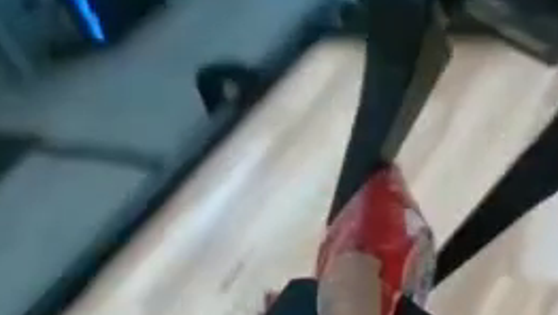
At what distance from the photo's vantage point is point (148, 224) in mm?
692

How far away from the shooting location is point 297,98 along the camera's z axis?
0.76 m

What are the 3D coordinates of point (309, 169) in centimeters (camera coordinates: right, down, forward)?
(2.9, 1.2, 65.5)

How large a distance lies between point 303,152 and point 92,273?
0.782 ft

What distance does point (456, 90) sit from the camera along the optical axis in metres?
0.68

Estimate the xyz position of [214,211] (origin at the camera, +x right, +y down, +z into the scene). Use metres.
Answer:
(-0.063, 0.053, 0.666)

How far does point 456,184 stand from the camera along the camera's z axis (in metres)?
0.58

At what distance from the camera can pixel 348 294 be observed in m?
0.09

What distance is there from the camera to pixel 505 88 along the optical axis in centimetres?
65.0

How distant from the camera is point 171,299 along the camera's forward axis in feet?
1.97

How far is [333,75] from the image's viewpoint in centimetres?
76.0

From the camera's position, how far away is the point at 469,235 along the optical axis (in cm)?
22.0

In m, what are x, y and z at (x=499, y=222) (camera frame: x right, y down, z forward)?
(0.069, 0.020, 0.215)
